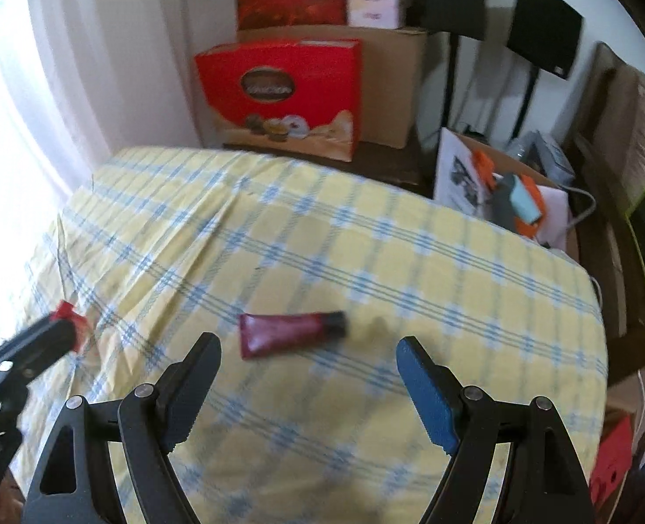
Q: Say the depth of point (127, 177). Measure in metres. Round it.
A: 0.23
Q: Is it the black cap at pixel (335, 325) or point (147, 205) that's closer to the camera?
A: black cap at pixel (335, 325)
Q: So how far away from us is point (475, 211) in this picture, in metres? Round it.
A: 0.43
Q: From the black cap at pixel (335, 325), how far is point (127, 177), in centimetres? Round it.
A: 28
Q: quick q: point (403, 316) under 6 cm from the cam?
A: Nope.
